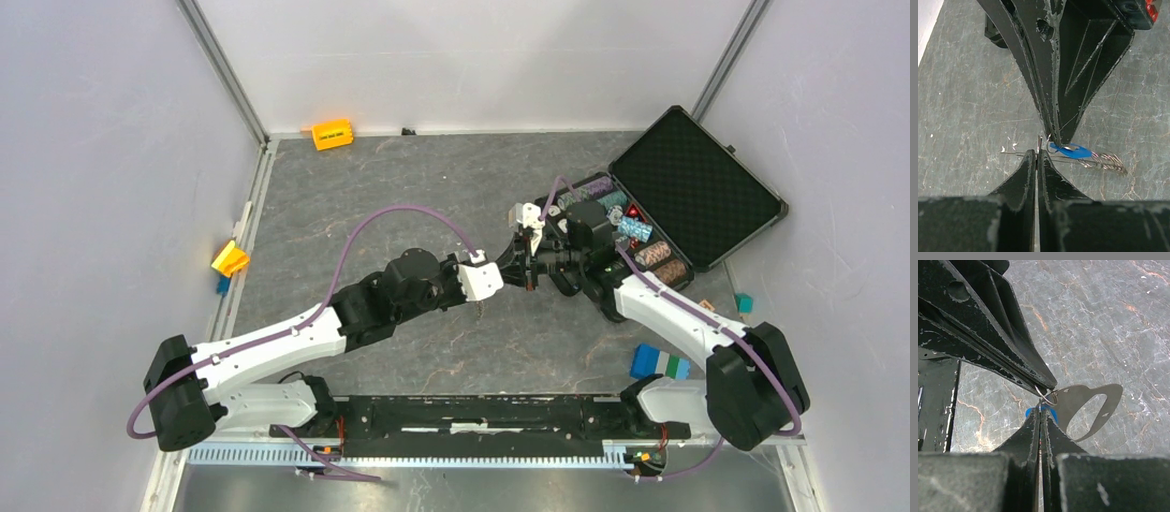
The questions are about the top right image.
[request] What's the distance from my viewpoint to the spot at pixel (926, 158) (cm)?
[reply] 49.1 cm
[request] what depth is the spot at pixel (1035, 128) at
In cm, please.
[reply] 38.1 cm
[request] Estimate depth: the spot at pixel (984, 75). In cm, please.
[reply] 46.0 cm
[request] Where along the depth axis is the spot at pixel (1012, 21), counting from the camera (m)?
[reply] 0.100 m
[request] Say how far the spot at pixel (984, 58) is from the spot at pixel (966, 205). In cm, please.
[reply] 47.6 cm
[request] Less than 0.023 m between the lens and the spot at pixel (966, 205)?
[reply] no
